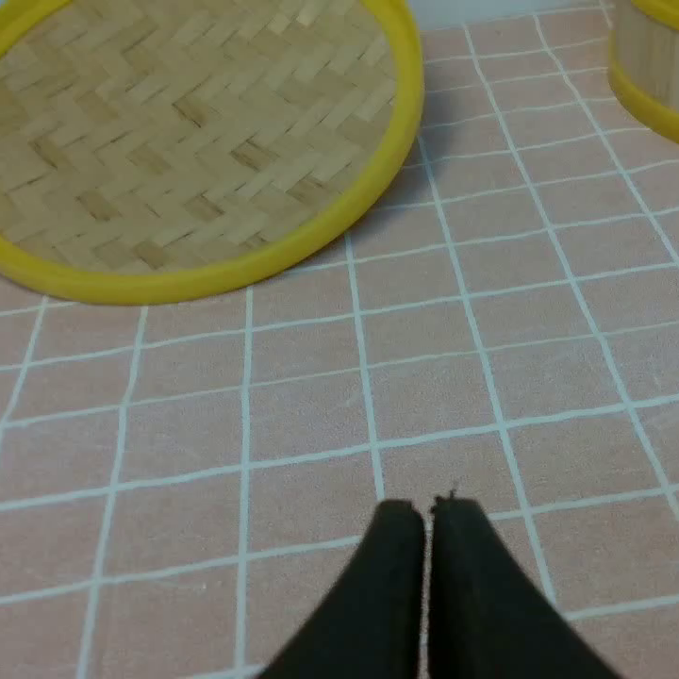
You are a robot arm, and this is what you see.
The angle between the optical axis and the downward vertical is 49°.
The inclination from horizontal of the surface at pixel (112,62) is 25°.
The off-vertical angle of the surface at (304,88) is 68°.
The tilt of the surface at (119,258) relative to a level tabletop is 4°.
